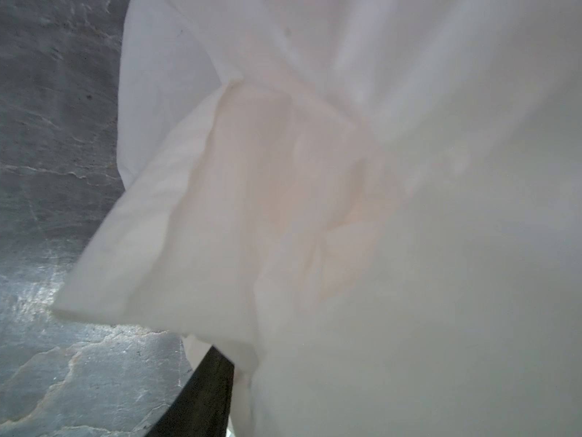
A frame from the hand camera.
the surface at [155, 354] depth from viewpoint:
5 inches
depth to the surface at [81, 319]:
5 inches
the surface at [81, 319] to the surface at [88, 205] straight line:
2 inches
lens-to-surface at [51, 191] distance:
4 inches
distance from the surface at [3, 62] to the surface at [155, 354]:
6 inches
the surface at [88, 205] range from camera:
4 inches
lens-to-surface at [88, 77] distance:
4 inches
